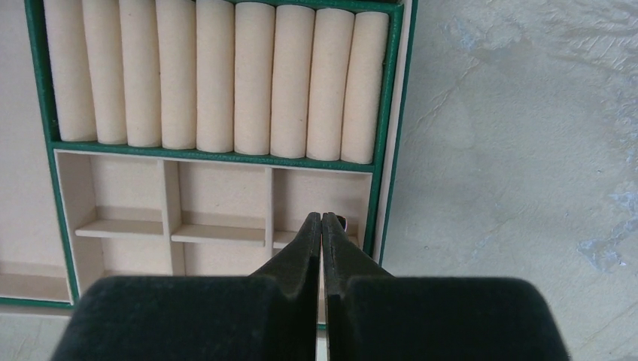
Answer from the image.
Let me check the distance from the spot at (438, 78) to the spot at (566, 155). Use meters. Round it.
About 0.09 meters
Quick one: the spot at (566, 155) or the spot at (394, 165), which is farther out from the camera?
The spot at (566, 155)
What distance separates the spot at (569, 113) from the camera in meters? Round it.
About 0.19 meters
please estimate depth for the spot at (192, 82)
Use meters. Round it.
About 0.14 meters
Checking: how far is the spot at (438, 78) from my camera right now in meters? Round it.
About 0.19 meters
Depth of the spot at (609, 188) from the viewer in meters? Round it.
About 0.21 meters
